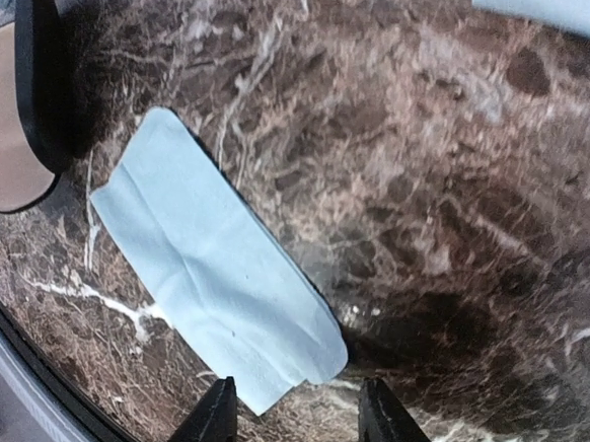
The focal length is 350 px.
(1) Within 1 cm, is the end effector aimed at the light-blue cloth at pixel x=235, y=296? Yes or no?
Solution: no
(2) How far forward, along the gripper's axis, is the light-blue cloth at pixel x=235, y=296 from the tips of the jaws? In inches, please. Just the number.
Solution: 1.9
